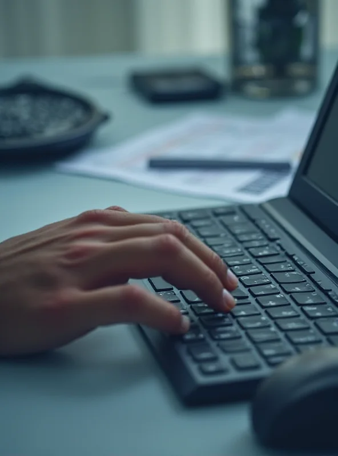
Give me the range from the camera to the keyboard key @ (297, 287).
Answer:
That's 67.2 centimetres.
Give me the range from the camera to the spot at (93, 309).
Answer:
That's 62.2 centimetres.
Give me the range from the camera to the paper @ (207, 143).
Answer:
That's 106.8 centimetres.
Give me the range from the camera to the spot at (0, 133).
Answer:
That's 100.6 centimetres.
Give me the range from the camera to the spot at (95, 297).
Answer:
That's 62.2 centimetres.
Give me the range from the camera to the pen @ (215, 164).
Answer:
That's 99.3 centimetres.
